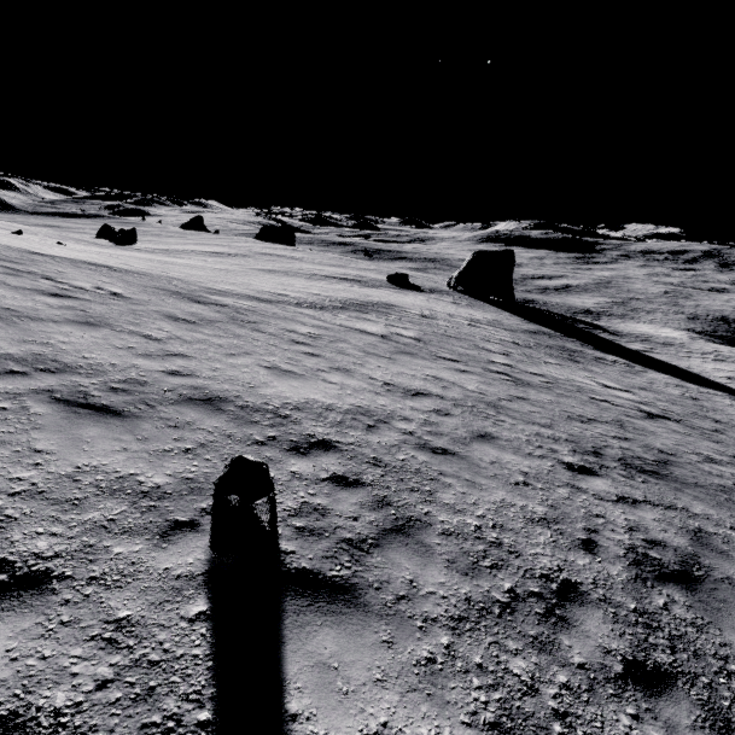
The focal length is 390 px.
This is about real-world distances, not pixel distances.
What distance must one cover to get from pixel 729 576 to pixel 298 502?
7.05m

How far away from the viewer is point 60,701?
8.89ft

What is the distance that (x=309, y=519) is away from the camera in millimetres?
5053

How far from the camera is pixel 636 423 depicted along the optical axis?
12848 mm

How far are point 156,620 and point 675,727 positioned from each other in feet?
16.5

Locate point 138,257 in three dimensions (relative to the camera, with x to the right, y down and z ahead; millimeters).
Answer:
(-16975, -8144, 28869)

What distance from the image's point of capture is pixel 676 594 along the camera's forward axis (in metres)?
5.50

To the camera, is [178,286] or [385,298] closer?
[178,286]

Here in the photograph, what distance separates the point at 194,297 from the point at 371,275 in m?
34.6

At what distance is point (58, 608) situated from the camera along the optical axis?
325 centimetres

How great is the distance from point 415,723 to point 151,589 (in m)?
2.58

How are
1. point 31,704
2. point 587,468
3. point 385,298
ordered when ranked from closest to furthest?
point 31,704 < point 587,468 < point 385,298

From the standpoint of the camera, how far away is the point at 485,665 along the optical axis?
3.84 meters

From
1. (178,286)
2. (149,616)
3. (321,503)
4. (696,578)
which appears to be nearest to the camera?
(149,616)

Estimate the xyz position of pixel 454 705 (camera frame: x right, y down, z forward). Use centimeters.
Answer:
(77, 297, 341)

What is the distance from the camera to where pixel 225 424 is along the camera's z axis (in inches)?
258

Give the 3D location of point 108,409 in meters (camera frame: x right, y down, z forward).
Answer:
(-3.95, 0.64, 5.96)

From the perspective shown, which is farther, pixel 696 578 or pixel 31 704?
pixel 696 578

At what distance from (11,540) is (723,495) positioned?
43.0 feet

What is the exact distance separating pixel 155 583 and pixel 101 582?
434 millimetres

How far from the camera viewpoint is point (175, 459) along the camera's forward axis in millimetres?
5371

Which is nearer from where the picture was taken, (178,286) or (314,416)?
(314,416)

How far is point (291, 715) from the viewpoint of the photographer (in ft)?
9.86
